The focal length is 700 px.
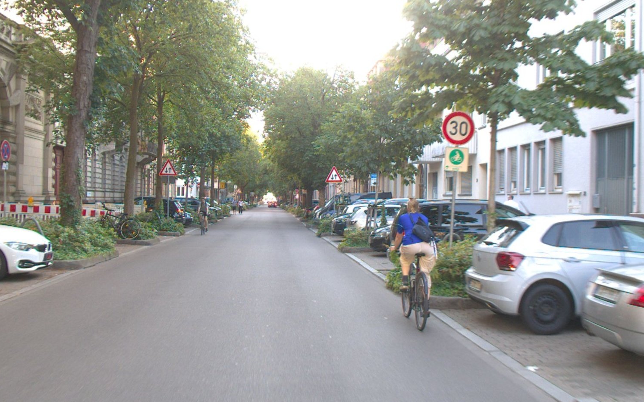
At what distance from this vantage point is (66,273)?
14416 mm

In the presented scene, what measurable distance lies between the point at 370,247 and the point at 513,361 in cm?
1538

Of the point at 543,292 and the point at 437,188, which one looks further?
the point at 437,188

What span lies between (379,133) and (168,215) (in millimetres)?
15986

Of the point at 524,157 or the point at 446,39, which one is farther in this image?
the point at 524,157

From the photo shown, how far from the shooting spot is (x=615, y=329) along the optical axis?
21.9 feet

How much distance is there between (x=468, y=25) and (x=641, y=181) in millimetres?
9165

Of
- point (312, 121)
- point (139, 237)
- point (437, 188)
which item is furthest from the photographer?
point (312, 121)

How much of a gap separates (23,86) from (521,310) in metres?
25.3

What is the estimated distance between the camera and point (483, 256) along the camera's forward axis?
9403 millimetres

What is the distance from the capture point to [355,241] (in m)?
23.2

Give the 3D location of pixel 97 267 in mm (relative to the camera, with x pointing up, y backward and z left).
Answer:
(-1440, -15620, 5068)

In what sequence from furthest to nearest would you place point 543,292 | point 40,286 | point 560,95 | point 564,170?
point 564,170 > point 40,286 > point 560,95 > point 543,292

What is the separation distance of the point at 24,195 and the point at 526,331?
24547mm

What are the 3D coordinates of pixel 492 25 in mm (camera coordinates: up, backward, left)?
(2643, -11011, -2678)

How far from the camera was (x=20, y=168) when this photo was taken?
2834cm

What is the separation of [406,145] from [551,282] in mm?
16216

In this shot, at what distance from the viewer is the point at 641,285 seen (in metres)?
6.54

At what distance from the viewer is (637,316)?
21.0 ft

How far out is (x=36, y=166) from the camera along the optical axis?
30936 mm

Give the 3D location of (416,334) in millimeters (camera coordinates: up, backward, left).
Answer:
(-1587, -8732, -1172)

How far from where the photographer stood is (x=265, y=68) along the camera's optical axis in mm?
44824

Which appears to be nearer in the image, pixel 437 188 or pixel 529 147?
pixel 529 147
